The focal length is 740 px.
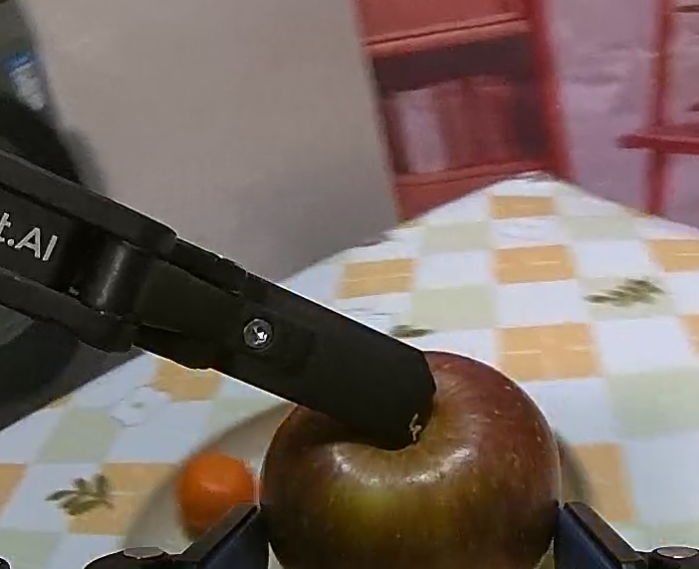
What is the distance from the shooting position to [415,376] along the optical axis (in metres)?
0.12

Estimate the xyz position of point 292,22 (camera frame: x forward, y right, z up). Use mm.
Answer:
(1132, -96, 417)

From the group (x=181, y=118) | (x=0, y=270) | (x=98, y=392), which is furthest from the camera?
(x=181, y=118)

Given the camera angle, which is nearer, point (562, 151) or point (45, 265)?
point (45, 265)

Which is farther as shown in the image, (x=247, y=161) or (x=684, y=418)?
(x=247, y=161)

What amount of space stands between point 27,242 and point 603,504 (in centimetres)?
26.9

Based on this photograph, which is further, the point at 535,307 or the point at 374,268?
the point at 374,268

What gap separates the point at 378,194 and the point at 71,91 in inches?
23.47

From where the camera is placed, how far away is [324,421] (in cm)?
12.8

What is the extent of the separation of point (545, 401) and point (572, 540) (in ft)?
0.84

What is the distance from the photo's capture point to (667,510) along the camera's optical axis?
0.925 ft

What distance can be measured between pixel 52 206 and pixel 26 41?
129.2 centimetres

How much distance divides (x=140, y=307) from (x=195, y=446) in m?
0.31

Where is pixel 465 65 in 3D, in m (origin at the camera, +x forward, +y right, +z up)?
(0.804, 0.126, 0.247)

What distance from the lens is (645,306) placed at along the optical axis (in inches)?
16.80

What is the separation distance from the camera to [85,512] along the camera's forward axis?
0.36 metres

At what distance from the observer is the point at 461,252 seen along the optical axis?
53.9 cm

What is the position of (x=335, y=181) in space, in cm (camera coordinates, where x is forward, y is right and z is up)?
(124.2, -2.5, 17.2)

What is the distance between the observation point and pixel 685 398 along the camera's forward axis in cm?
34.2

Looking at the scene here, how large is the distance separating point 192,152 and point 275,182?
159 mm

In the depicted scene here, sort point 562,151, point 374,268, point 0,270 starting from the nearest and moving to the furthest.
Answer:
point 0,270 → point 374,268 → point 562,151

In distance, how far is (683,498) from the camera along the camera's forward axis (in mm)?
284

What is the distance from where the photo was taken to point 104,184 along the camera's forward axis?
134.0cm
